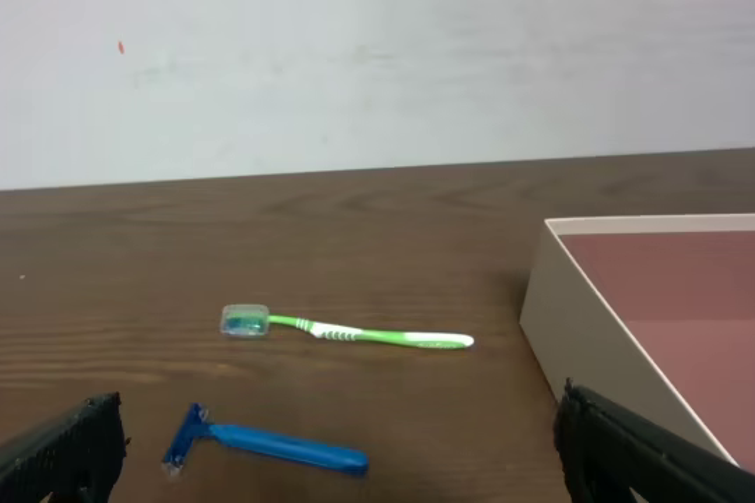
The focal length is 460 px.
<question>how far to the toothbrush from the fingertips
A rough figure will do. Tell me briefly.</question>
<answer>Around 26 cm to the toothbrush.</answer>
